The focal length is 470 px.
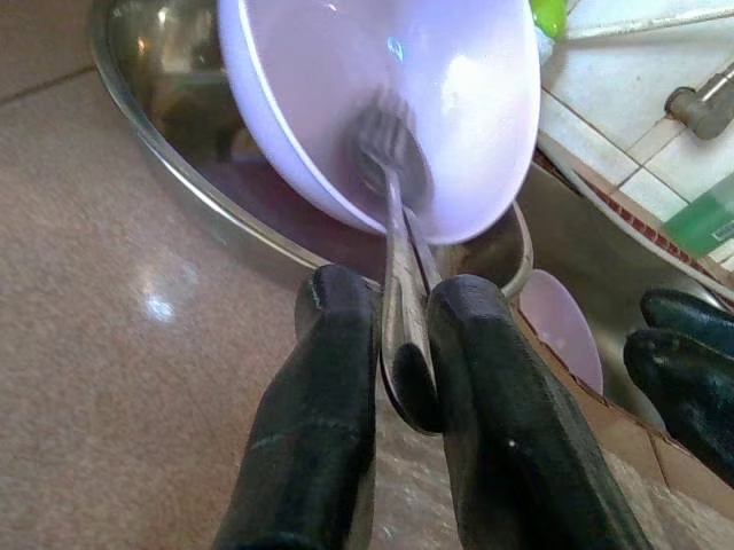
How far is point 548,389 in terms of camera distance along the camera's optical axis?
6.5 centimetres

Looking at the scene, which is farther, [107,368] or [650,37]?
[650,37]

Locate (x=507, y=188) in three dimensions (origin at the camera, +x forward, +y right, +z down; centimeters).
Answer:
(19.6, 5.8, -3.8)

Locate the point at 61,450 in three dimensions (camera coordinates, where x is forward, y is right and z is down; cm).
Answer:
(9.3, -6.2, 3.5)

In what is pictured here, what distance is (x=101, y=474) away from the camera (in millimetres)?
94

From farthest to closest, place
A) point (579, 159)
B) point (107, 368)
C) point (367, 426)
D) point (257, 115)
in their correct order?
1. point (579, 159)
2. point (257, 115)
3. point (107, 368)
4. point (367, 426)

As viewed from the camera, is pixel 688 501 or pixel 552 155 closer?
pixel 688 501

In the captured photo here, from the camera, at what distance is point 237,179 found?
0.567 ft

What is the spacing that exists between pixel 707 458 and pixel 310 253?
0.128 metres

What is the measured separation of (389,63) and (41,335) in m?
0.181

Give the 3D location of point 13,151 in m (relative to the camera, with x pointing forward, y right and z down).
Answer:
(0.130, -0.100, -0.036)

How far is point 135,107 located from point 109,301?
52mm

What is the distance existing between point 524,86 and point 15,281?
0.660ft

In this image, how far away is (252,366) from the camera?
0.128 metres

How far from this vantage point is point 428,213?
0.658ft

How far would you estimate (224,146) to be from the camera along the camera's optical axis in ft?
0.585

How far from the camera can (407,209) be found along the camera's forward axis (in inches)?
6.80

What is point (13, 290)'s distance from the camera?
0.351 feet

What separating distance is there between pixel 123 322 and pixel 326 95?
0.132m

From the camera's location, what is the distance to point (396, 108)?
8.66 inches

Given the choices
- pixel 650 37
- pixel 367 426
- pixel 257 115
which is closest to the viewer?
pixel 367 426

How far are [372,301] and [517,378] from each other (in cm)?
3.4
